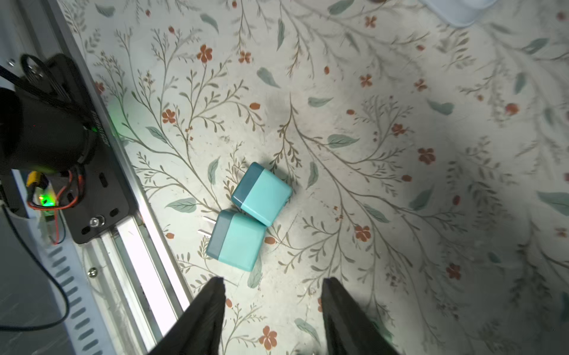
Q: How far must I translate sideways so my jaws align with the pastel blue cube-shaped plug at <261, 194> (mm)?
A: Best guess: 15 millimetres left.
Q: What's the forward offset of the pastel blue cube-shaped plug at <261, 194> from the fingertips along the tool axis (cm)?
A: The pastel blue cube-shaped plug at <261, 194>: 9.2 centimetres.
